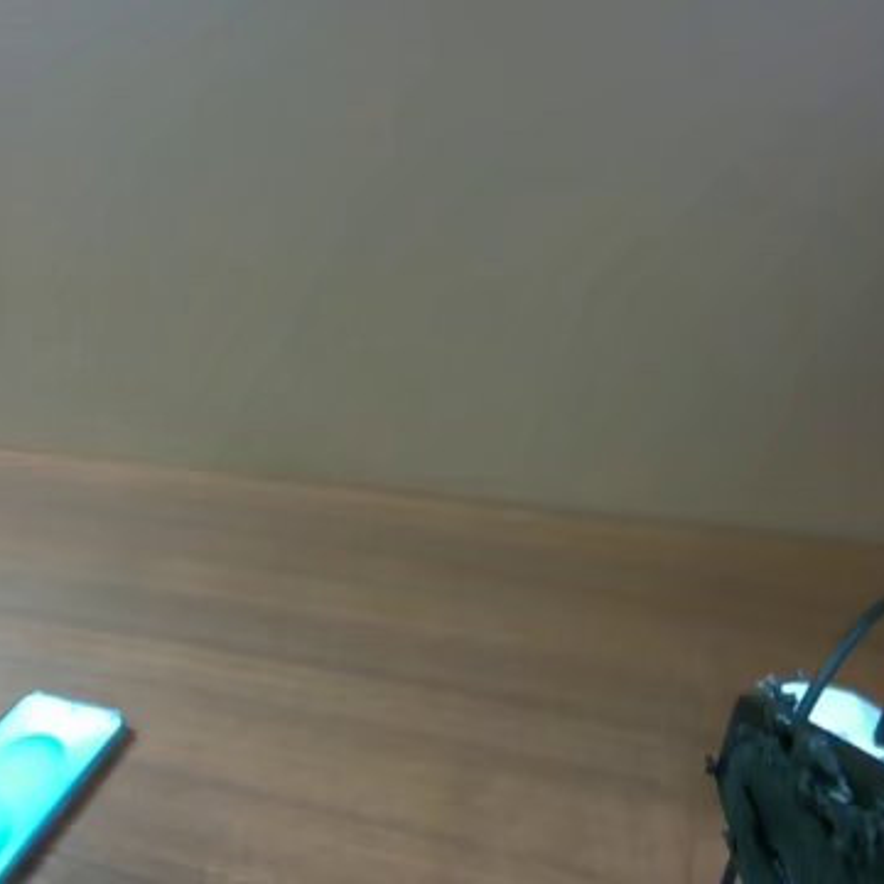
EE-frame vertical error the phone = 253 mm down
the phone horizontal side vs hand = left
the phone approach depth from the gripper tips = 236 mm
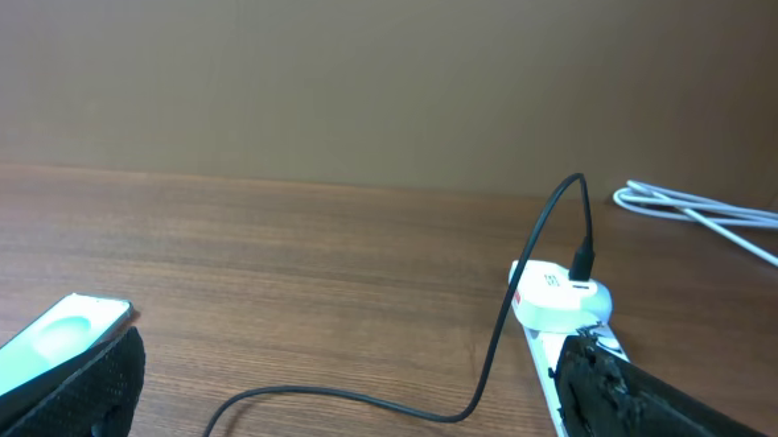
the phone horizontal side vs hand = left
the phone approach depth from the gripper tips = 210 mm
